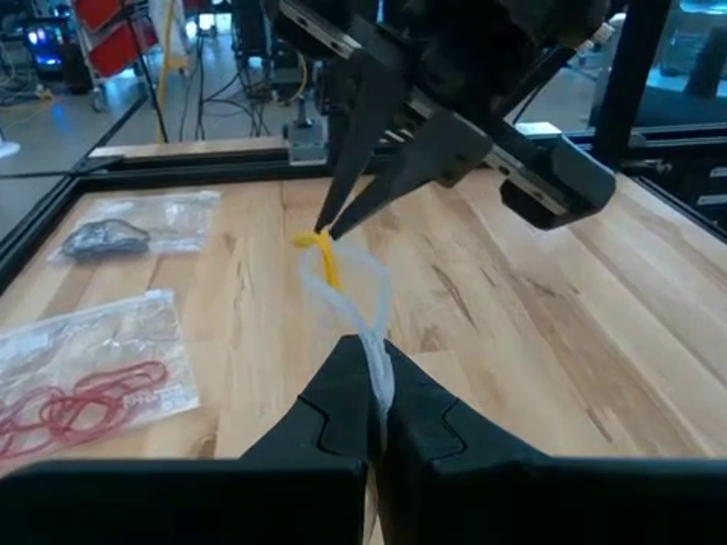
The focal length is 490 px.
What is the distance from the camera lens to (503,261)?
50.4 cm

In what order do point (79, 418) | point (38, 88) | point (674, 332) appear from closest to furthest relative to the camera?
point (79, 418) < point (674, 332) < point (38, 88)

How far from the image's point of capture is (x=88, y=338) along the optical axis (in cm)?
39.4

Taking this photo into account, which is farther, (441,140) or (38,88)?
(38,88)

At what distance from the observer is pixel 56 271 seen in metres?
0.479

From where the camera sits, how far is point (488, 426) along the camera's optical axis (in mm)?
68

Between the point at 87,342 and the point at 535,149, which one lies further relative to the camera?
the point at 87,342

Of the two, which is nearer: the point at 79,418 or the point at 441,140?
the point at 441,140

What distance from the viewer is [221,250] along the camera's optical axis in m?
0.517

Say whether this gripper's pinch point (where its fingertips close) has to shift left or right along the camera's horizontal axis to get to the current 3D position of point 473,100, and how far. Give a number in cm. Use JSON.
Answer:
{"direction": "right", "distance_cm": 4.9}

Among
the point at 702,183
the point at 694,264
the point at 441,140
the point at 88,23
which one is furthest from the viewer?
the point at 88,23

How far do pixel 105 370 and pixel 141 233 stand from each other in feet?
0.718

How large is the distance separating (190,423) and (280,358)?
0.280 feet

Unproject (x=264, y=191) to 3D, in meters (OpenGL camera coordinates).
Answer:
(-0.132, 0.107, -0.641)

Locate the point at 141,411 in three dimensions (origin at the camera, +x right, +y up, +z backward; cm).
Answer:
(-15.5, -9.7, -32.9)

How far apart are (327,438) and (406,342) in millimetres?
342

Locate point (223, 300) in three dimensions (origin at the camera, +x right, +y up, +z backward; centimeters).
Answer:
(-13.0, -2.6, -44.4)

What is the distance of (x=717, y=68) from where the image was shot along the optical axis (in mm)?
1982

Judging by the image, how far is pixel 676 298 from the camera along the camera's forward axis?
1.484 ft

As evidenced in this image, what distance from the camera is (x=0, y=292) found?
44.5 centimetres

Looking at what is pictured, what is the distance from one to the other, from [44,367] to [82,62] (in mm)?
4458

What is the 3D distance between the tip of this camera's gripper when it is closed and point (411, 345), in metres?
0.291

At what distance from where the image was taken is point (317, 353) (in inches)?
15.21

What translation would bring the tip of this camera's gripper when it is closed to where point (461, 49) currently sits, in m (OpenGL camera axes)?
(0.042, 0.119, -0.112)

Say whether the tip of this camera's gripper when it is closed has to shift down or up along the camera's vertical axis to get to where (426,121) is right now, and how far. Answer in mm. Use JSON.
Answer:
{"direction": "up", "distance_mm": 87}

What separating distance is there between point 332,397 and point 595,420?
316 mm

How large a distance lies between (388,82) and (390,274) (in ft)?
0.898
